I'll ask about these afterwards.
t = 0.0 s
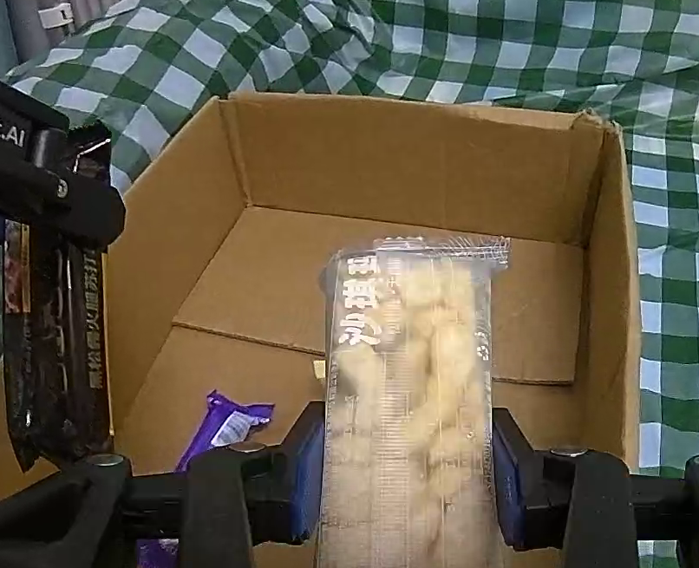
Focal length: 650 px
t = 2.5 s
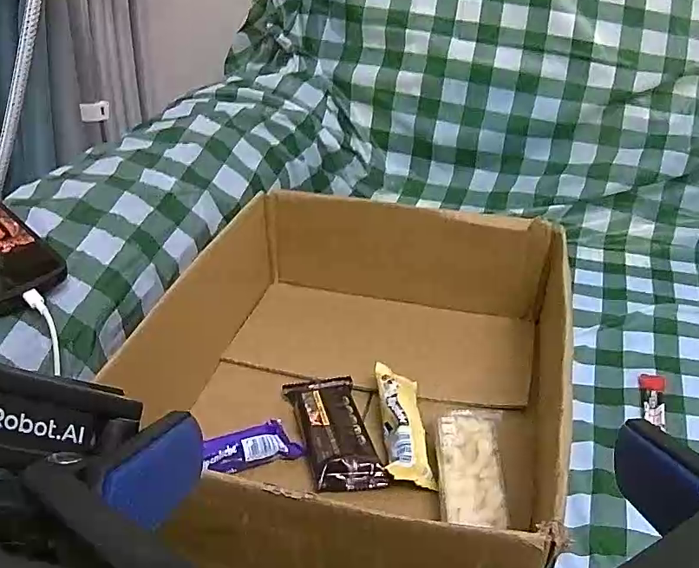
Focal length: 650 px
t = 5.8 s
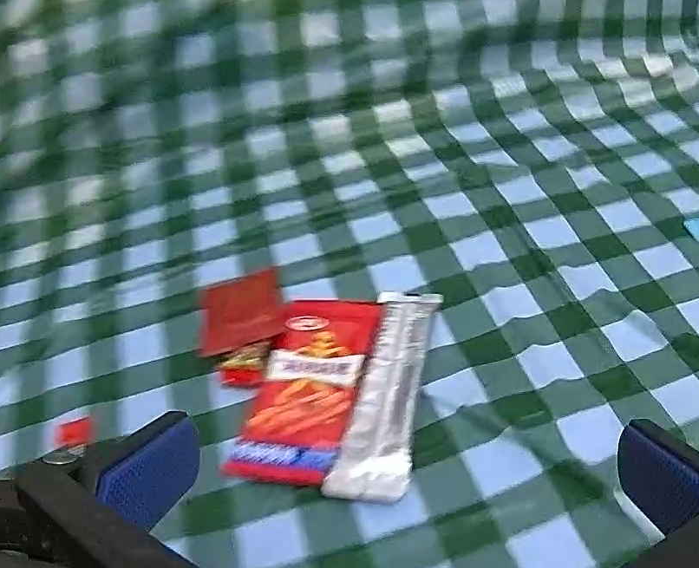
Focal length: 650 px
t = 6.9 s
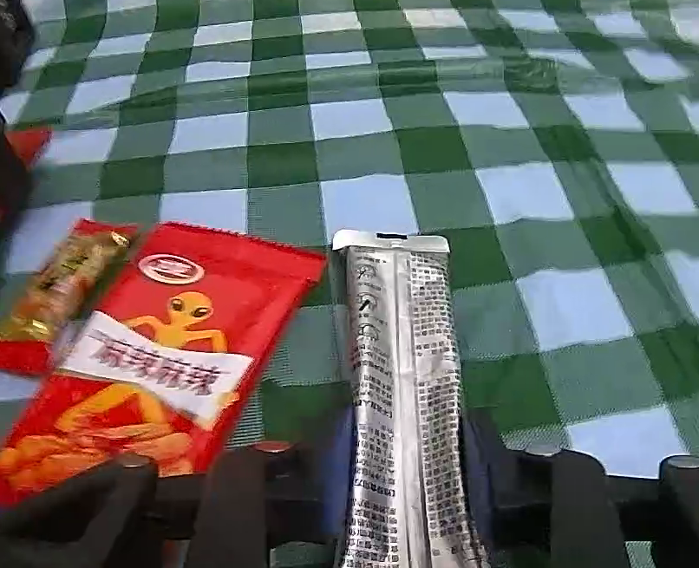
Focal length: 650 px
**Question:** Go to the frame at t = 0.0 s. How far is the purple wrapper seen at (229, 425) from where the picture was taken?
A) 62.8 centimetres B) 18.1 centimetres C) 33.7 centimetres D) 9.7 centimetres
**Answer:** C

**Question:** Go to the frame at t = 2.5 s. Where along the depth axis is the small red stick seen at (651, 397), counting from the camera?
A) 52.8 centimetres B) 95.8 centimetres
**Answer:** A

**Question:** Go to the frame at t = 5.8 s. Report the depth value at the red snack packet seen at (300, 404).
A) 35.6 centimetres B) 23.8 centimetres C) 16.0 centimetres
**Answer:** A

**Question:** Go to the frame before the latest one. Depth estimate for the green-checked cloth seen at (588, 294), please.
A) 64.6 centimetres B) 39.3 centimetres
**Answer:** B

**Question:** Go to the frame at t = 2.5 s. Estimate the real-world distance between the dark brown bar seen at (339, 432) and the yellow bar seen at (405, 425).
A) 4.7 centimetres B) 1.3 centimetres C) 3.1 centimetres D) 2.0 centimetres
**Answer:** A

